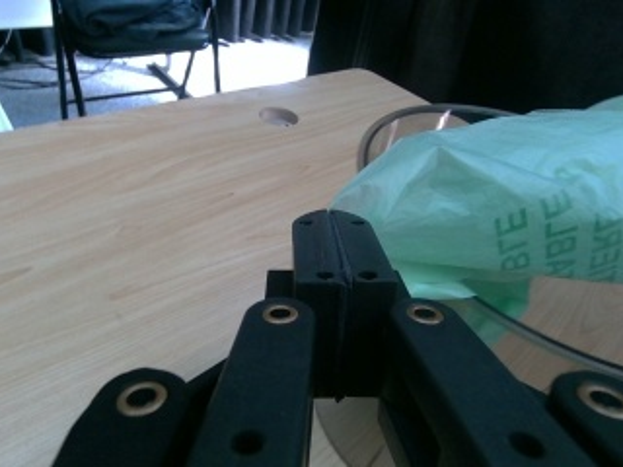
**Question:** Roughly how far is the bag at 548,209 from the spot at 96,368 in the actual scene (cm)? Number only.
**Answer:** 24.8

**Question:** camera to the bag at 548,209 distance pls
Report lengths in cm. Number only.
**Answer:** 10.5

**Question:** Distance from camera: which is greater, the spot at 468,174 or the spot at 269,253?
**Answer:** spot at 269,253

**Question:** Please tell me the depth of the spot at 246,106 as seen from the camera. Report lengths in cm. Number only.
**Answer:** 53.4

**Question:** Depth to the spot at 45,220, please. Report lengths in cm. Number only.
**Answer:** 32.4

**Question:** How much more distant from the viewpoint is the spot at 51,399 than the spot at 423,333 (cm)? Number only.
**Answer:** 15.8

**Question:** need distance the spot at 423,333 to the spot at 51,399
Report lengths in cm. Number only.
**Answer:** 24.0

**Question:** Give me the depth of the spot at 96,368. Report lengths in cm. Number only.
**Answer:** 24.5

